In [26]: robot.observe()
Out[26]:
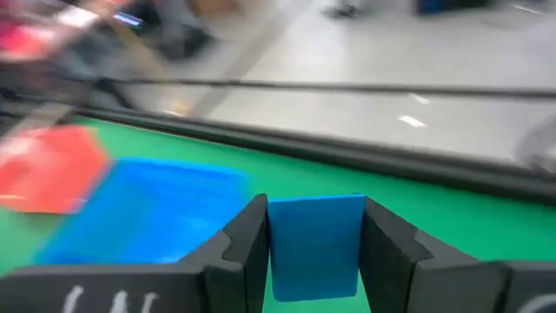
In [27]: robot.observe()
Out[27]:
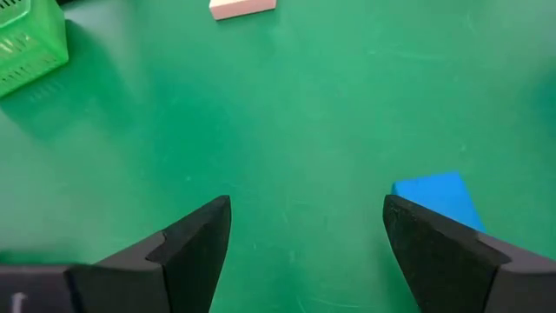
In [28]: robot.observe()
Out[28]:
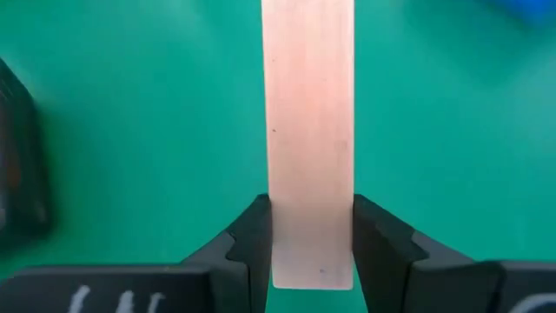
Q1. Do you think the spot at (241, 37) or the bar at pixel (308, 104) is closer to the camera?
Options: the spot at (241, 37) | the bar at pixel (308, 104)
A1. the bar at pixel (308, 104)

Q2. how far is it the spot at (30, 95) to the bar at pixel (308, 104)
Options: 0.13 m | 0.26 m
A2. 0.26 m

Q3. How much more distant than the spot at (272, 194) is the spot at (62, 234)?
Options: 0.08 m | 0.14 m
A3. 0.08 m

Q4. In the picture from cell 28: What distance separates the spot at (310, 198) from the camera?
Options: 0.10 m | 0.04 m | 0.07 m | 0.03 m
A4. 0.10 m

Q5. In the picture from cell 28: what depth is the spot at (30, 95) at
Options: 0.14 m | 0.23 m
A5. 0.23 m

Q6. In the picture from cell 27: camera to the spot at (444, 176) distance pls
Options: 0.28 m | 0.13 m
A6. 0.13 m

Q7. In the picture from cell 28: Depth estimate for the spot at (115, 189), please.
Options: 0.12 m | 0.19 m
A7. 0.19 m

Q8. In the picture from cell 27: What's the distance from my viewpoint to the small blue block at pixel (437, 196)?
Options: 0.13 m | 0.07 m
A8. 0.13 m

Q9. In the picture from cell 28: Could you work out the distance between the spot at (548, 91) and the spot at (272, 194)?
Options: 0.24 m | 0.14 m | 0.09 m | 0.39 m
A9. 0.24 m

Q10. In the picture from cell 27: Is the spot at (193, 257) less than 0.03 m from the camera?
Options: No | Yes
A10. No

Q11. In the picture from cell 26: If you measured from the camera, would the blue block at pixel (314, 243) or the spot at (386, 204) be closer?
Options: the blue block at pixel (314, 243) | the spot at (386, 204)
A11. the blue block at pixel (314, 243)

